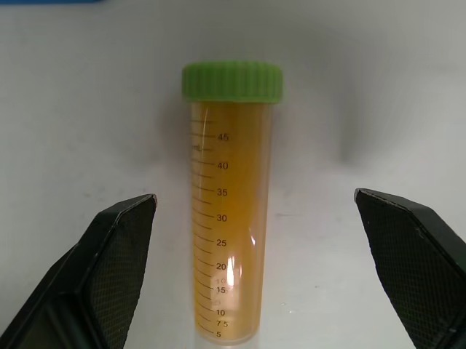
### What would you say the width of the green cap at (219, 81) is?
roughly 12 mm

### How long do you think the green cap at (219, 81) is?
It's 33 mm long.

